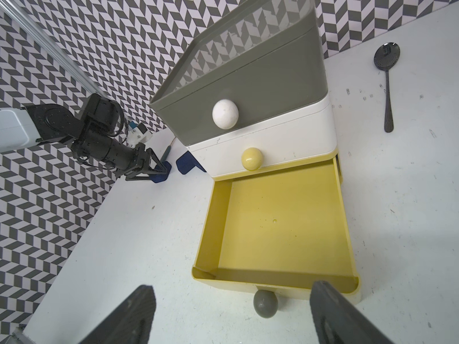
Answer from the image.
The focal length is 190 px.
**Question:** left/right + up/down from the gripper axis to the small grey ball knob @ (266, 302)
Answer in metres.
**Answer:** right: 0.045 m; down: 0.123 m

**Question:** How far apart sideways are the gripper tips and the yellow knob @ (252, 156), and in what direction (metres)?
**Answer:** right: 0.035 m

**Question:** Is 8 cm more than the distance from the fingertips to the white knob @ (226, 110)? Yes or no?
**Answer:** no

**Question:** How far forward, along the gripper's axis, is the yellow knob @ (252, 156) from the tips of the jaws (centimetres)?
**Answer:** about 17.0 cm

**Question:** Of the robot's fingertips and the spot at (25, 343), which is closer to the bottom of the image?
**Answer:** the spot at (25, 343)

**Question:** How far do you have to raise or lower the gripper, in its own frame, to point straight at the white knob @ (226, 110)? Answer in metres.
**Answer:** up: 0.059 m

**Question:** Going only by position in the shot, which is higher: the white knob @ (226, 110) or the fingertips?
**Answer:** the white knob @ (226, 110)

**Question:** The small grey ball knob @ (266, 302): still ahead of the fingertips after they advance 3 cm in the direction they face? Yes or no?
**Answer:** yes

